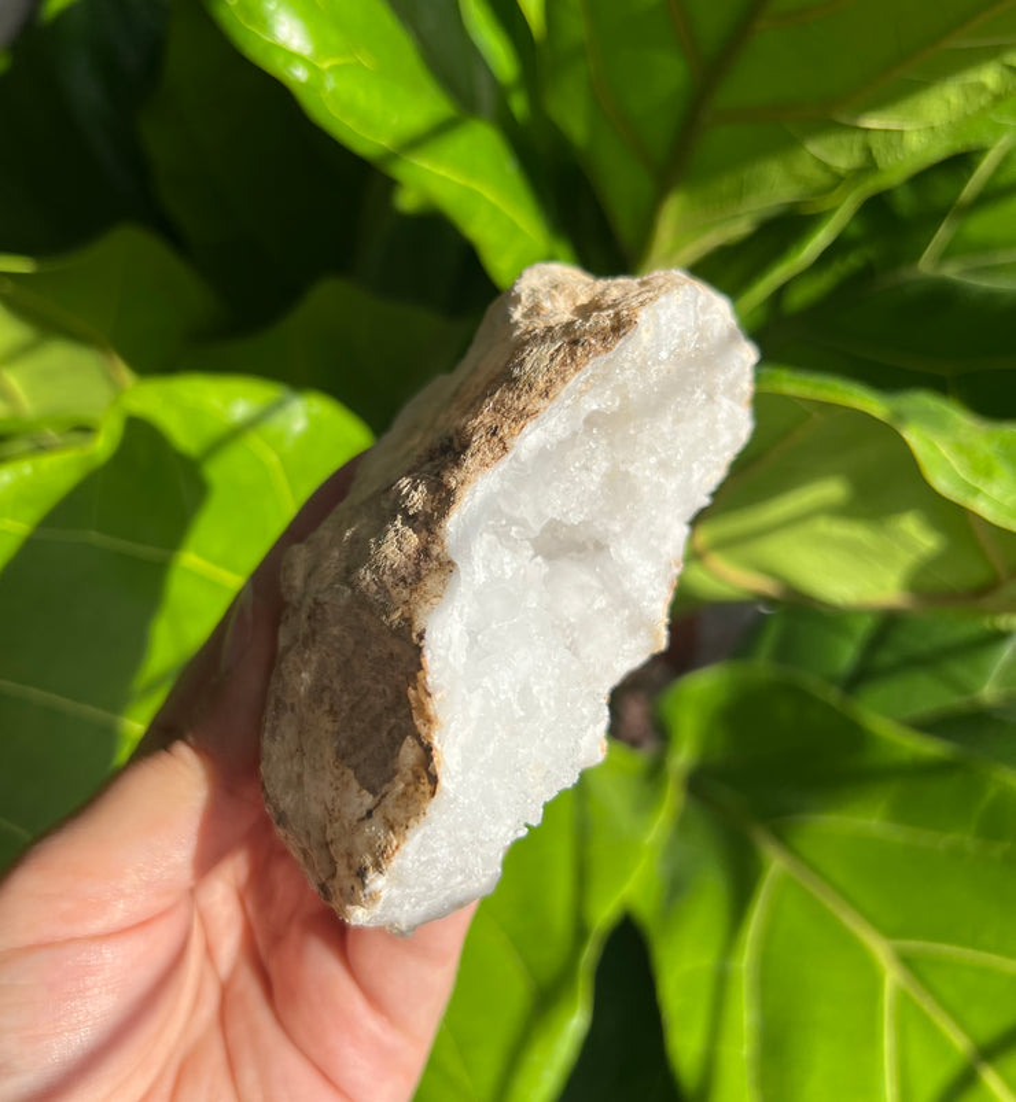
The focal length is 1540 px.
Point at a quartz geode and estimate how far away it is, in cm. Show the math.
Pixel: (497, 583)
Edge pixels: (321, 891), (667, 276)
Size in pixels = √((667 - 321)² + (891 - 276)²) = 706 px
Real size ≈ 10.3 cm
Depth = focal length · real size / size in pixels = 1540 · 10.3 / 706 = 22.5 cm
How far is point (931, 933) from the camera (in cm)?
30.6
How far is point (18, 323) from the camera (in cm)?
33.0
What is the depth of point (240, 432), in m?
0.297
